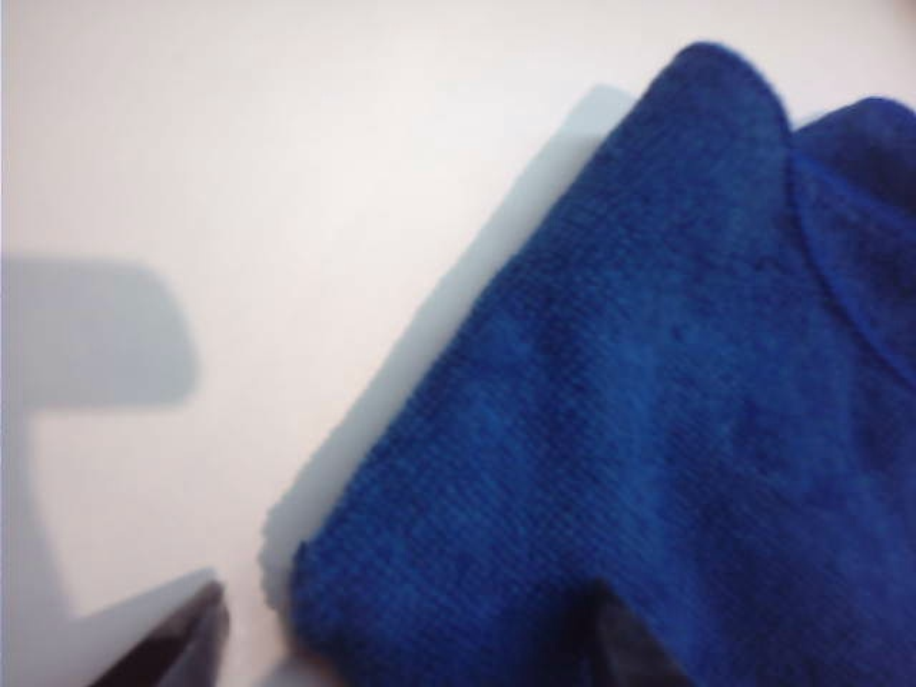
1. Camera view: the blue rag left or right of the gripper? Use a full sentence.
Relative to my fingers, the blue rag is on my right.
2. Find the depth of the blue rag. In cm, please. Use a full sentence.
Looking through the camera, the blue rag is about 11.5 cm away.
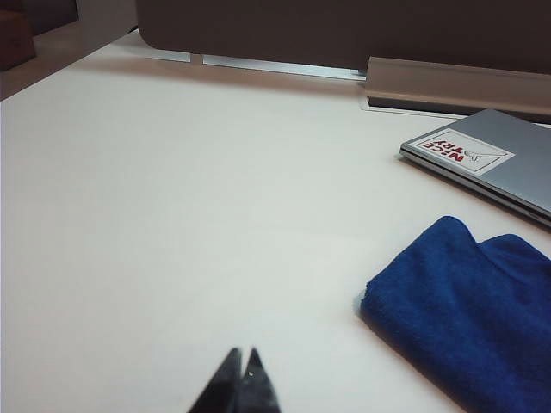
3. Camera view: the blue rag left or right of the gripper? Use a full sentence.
Relative to my fingers, the blue rag is on my right.
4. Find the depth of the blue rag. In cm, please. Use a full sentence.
Looking through the camera, the blue rag is about 26.9 cm away.
